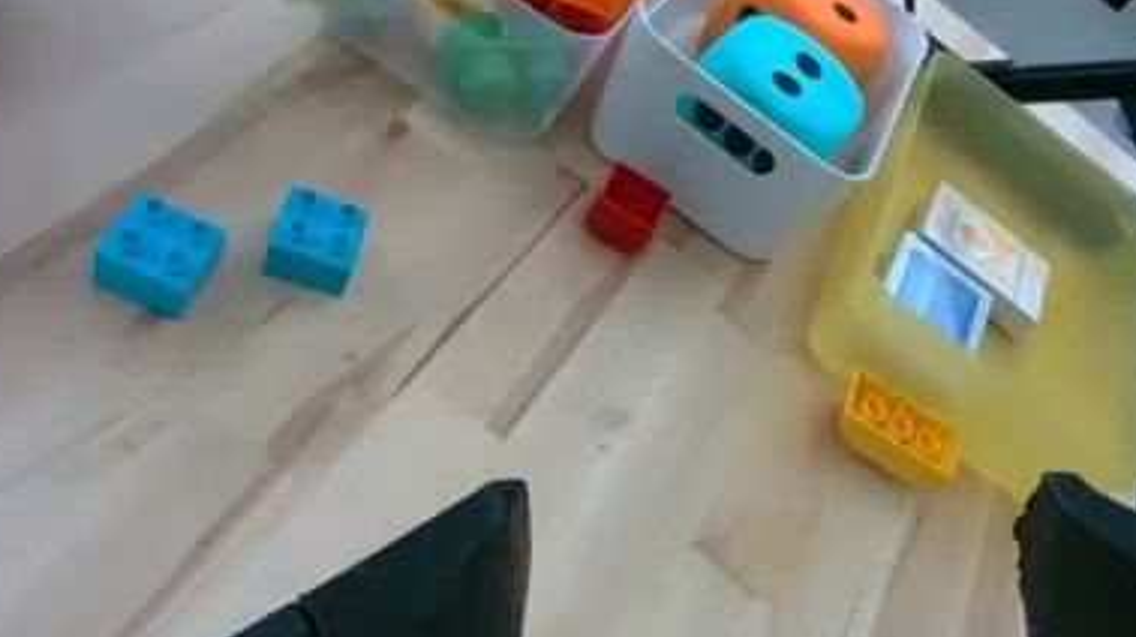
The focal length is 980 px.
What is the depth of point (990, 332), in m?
0.585
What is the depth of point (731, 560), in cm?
41.1
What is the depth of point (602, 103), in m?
0.497
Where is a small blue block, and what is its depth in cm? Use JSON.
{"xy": [157, 250], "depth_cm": 33.9}
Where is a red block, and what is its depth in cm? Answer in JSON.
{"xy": [632, 202], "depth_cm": 46.9}
